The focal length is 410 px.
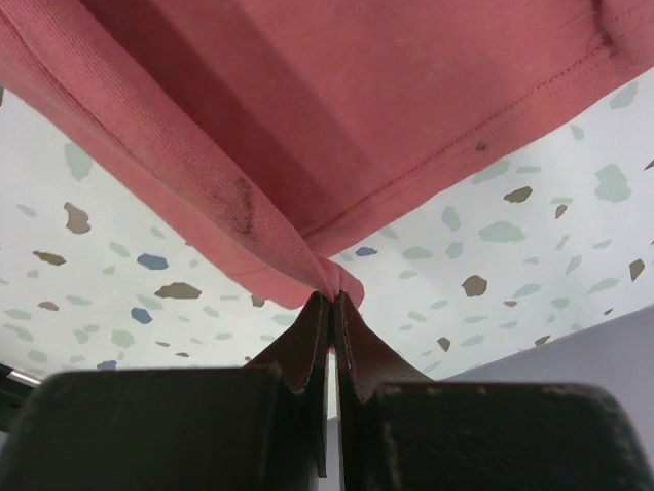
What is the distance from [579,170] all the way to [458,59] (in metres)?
0.081

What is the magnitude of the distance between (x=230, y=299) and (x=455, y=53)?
0.567 ft

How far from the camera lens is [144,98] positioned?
12.4 centimetres

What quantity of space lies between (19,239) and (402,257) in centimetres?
19.8

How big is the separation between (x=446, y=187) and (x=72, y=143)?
0.532 ft

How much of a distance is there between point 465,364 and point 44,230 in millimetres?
275

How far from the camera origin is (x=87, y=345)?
0.893 feet

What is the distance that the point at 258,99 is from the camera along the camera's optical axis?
0.153 metres

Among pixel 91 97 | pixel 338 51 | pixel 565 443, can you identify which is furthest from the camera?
pixel 338 51

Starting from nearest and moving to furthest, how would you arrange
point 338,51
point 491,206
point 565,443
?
point 565,443, point 338,51, point 491,206

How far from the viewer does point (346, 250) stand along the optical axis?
212 mm

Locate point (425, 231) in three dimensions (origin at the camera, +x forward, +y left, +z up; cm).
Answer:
(20.4, -5.0, 0.7)

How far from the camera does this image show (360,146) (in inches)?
6.61

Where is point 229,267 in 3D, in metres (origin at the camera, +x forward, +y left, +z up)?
(0.201, 0.048, -0.011)

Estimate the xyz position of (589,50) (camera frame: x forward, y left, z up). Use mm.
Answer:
(145, -96, 71)

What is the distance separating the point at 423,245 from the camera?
21.1 cm

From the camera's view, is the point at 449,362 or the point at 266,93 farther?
the point at 449,362

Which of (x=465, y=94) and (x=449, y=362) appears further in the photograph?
(x=449, y=362)

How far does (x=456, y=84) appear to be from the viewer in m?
0.153

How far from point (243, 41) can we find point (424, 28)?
0.206ft

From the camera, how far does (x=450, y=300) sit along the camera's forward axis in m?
0.241

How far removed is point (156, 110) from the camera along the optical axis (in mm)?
124

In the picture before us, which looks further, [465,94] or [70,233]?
[70,233]
